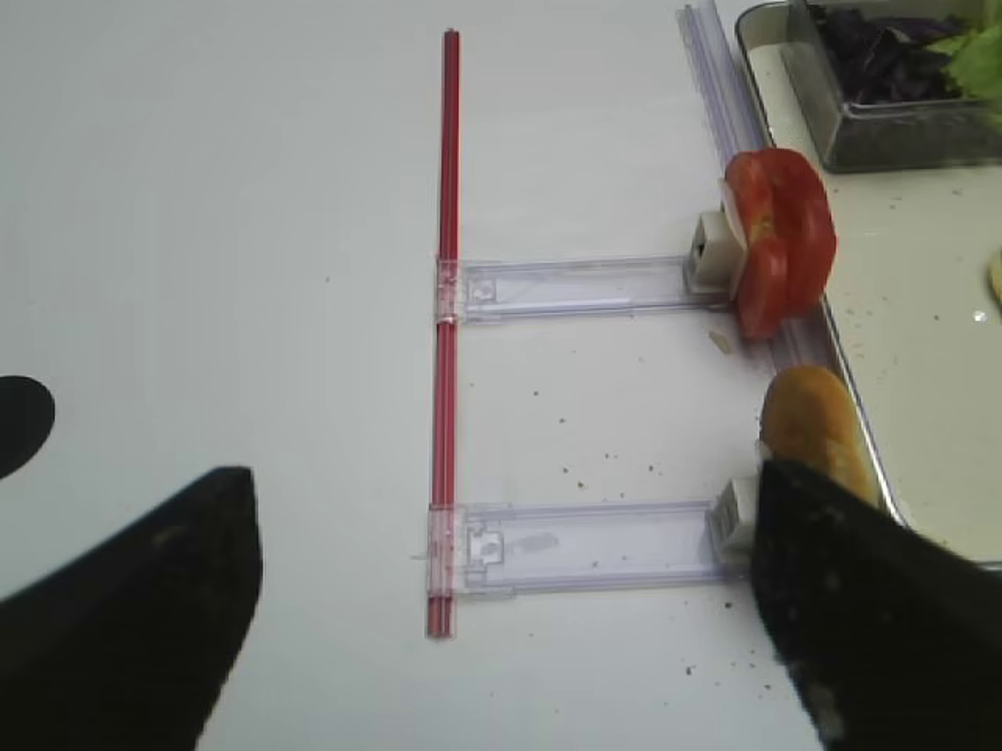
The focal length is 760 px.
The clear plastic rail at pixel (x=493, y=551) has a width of 3.5 cm.
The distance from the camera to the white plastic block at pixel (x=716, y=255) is 37.1 cm.
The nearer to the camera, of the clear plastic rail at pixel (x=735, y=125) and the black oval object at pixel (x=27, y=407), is the black oval object.
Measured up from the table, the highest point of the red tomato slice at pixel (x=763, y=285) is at 5.7 cm.
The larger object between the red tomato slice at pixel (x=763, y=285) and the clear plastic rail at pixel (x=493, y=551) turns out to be the clear plastic rail.
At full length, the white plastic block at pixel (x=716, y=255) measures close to 4.0 cm.
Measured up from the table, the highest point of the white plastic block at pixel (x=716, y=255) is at 4.6 cm.
